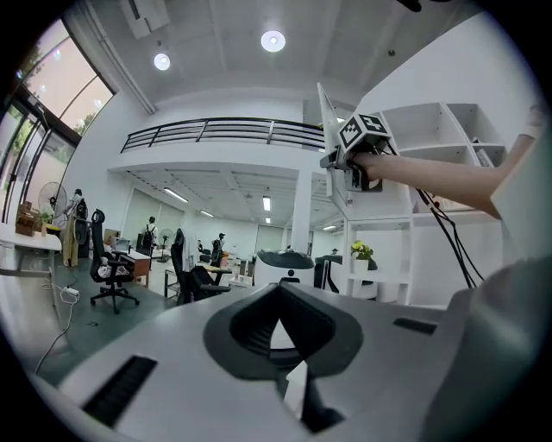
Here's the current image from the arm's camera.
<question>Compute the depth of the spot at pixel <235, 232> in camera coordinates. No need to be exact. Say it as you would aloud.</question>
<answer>five hundred ninety-four centimetres</answer>
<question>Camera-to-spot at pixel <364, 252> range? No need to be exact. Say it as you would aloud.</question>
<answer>fifty-three centimetres</answer>
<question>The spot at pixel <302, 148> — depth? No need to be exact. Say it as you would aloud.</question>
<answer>two hundred forty-four centimetres</answer>
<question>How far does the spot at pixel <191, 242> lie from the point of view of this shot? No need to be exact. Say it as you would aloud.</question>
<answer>one hundred thirteen centimetres</answer>
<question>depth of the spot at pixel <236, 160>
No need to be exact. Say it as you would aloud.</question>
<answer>two hundred six centimetres</answer>
